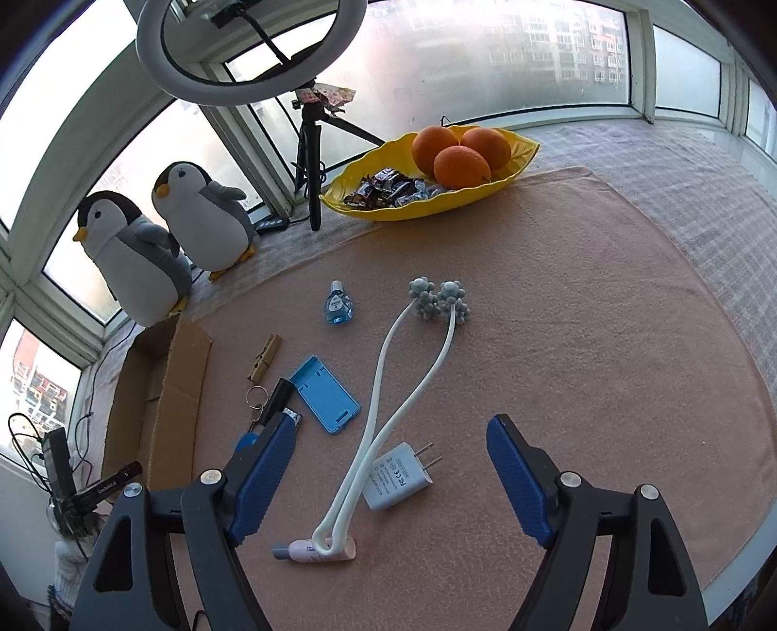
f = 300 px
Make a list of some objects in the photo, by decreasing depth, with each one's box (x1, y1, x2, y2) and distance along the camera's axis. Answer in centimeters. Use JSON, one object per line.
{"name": "yellow leaf-shaped bowl", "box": [320, 125, 540, 221], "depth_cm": 41.1}
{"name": "penguin plush toy", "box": [152, 162, 255, 281], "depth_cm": 37.0}
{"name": "orange fruit", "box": [411, 126, 459, 177], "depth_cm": 35.7}
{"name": "cardboard box", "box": [101, 316, 212, 490], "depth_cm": 33.2}
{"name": "orange fruit", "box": [460, 127, 511, 172], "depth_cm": 32.2}
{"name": "orange fruit", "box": [433, 146, 491, 189], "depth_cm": 31.2}
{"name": "wooden clothespin", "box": [248, 333, 282, 385], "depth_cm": 30.7}
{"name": "blue bottle", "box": [324, 281, 353, 325], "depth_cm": 30.3}
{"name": "blue plastic case", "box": [290, 356, 360, 434], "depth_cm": 26.2}
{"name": "white power adapter", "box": [362, 442, 442, 511], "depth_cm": 19.7}
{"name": "white massager", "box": [311, 277, 470, 557], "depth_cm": 19.0}
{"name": "pink tube", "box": [272, 536, 356, 563], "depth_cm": 18.6}

